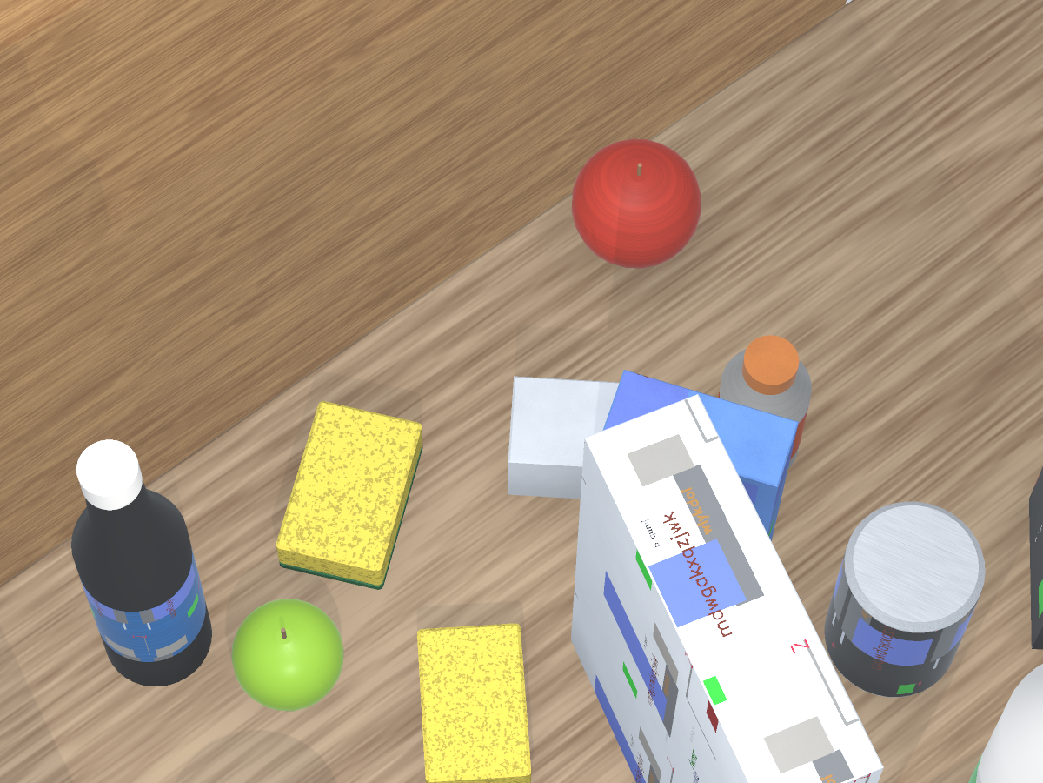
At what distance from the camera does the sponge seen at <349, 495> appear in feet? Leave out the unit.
5.2
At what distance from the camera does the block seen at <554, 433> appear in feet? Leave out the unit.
5.2
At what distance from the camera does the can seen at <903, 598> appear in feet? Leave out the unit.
4.9
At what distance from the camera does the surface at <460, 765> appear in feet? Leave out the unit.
5.0
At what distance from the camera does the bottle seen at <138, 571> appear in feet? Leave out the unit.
4.7
